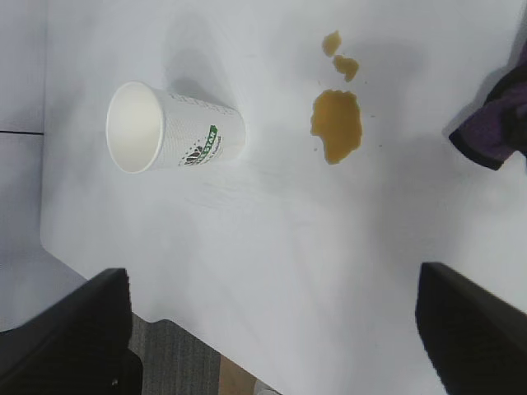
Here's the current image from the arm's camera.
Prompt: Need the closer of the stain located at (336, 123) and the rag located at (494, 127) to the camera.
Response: Between the stain located at (336, 123) and the rag located at (494, 127), the one more in the foreground is the rag.

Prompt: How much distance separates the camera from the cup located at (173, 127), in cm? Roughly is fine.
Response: The camera sees the cup located at (173, 127) at a depth of 33 centimeters.

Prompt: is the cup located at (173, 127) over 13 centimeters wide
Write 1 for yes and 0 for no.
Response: 0

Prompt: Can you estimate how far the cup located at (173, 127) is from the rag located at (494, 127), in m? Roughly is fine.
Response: The rag located at (494, 127) and the cup located at (173, 127) sit about 0.23 meters from each other.

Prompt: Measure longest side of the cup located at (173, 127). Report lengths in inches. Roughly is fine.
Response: The overall length of the cup located at (173, 127) works out to 5 inches.

